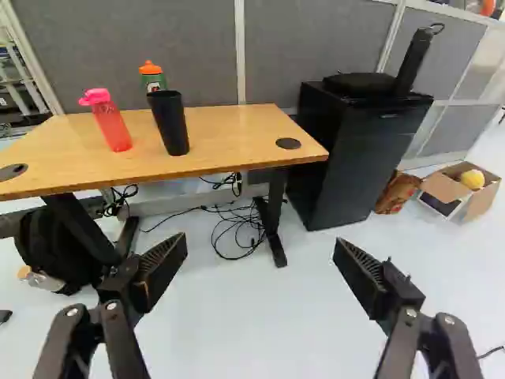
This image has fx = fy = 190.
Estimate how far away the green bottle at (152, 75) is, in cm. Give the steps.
Real size ≈ 7.4 cm
Opposite edges: (142, 79), (162, 72)
Apparent size = √((162 − 142)² + (79 − 72)²) = 21 px
Distance = focal length × real size ÷ apparent size = 190 × 7.4 ÷ 21 = 67.0 cm
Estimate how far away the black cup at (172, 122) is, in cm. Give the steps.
Real size ≈ 7.7 cm
Opposite edges: (157, 125), (185, 120)
Apparent size = √((185 − 157)² + (125 − 120)²) = 28 px
Distance = focal length × real size ÷ apparent size = 190 × 7.7 ÷ 28 = 52.2 cm
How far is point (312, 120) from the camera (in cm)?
101.3
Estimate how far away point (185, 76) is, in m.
0.912
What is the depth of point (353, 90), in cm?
81.5
